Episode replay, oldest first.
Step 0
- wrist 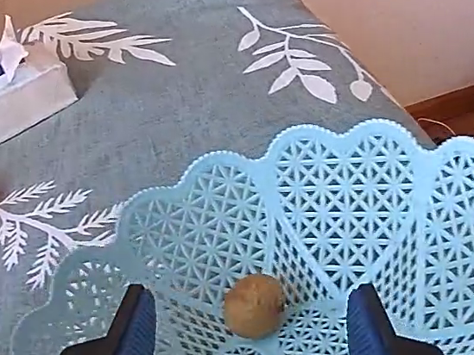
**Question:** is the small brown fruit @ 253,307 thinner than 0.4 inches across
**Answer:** nope

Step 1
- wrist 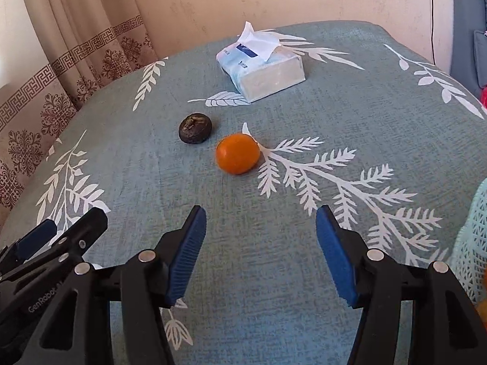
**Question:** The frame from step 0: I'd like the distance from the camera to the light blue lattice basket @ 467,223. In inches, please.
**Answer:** 7.7

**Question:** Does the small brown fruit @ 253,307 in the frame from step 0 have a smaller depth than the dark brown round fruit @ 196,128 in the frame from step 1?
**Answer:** yep

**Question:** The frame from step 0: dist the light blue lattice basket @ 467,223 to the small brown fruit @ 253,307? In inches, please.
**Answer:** 3.7

